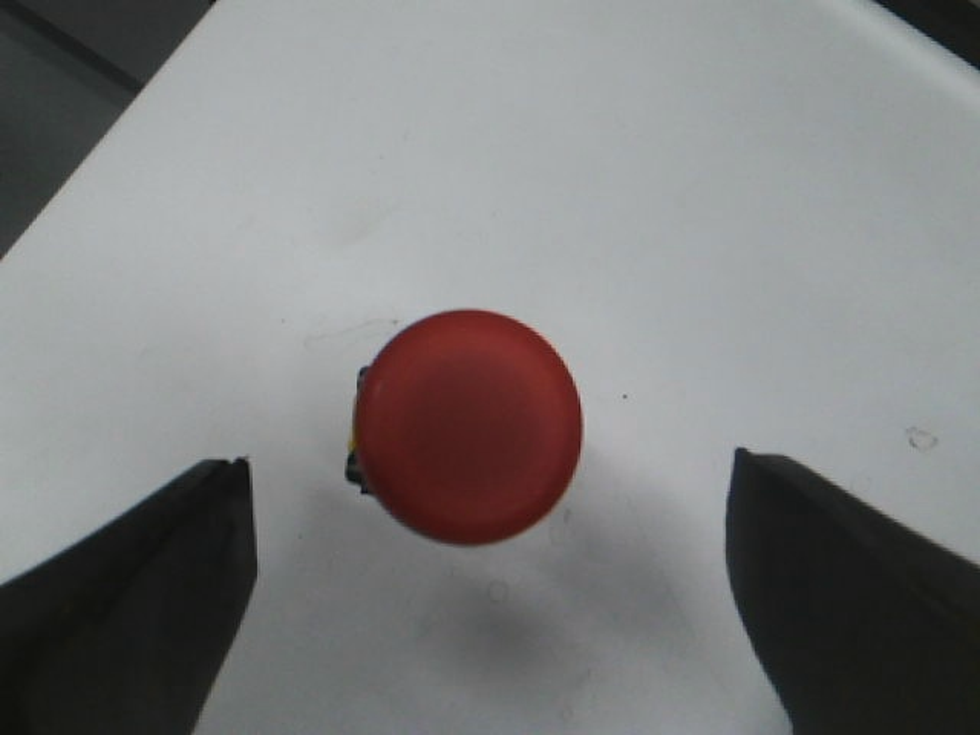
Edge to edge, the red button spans 3.8cm.
